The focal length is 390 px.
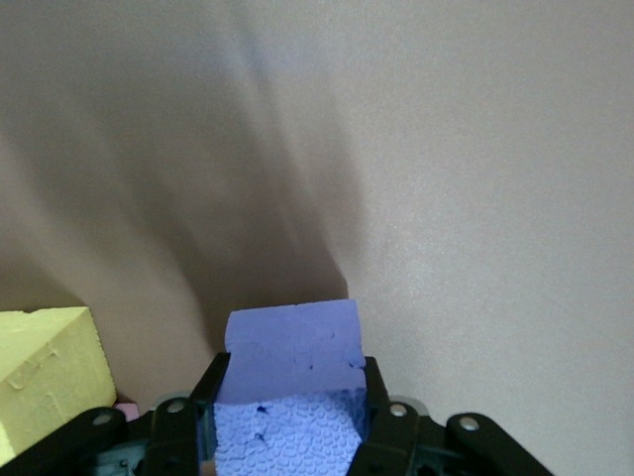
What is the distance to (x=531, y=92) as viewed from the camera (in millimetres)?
161

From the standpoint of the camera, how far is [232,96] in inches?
6.28

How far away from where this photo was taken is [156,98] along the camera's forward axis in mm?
159

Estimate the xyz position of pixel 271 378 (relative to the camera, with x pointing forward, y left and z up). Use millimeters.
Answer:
(135, 17, -48)

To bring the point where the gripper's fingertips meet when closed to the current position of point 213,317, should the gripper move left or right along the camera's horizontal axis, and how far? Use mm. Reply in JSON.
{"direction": "left", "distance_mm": 44}

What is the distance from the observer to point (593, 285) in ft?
0.628

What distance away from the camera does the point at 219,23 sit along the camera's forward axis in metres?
0.150

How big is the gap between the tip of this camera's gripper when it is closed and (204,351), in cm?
6.3

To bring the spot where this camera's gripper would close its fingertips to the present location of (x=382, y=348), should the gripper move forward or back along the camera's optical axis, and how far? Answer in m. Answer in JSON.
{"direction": "forward", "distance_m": 0.038}

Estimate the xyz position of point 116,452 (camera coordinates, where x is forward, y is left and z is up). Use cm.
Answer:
(10.3, 5.5, -5.7)

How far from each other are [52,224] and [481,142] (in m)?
0.199

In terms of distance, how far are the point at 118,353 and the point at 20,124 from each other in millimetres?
118

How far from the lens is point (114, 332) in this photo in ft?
0.647

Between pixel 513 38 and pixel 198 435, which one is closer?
pixel 198 435

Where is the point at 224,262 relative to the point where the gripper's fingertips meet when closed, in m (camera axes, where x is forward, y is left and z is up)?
(0.021, 0.036, 0.053)

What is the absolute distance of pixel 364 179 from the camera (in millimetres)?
172

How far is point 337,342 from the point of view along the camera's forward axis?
0.150m

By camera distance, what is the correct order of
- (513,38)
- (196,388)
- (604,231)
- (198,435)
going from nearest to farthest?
(198,435)
(196,388)
(513,38)
(604,231)

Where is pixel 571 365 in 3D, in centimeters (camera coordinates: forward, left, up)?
(20.8, -13.7, -6.7)

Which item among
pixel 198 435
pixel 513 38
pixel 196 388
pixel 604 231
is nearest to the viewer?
pixel 198 435

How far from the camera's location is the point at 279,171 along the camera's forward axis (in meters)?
0.170

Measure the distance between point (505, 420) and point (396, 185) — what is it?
156 mm

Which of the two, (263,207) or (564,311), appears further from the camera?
(564,311)

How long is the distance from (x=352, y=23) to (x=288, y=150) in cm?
5.6

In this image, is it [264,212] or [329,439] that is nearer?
[329,439]

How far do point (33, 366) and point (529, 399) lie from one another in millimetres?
246

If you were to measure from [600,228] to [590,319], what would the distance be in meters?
0.050
